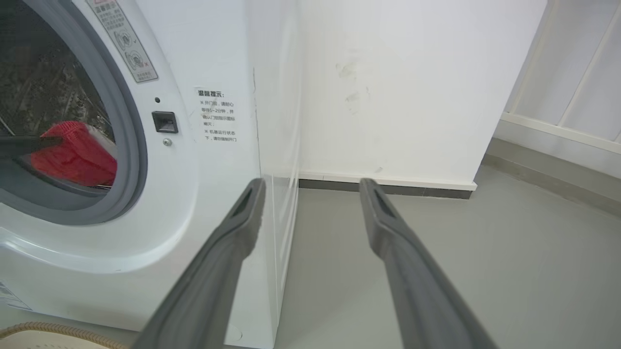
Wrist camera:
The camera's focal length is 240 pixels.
Work out how far the white wall seen at column 387, row 72 is from the camera's viewpoint. Approx. 0.746 metres
I need to know which of the point at column 127, row 186 and the point at column 161, row 240 is farther from the camera. The point at column 161, row 240
Which of the point at column 145, row 202 and the point at column 496, row 265 is at the greater distance from the camera? The point at column 496, row 265
What distance is there between the point at column 314, row 264 and the white wall seen at column 387, row 72? Approx. 0.622 metres
The point at column 314, row 296 and the point at column 566, row 122: which is further from the camera? The point at column 566, row 122
Tell me the distance from the viewpoint to the point at column 314, row 264. Approx. 0.670 metres
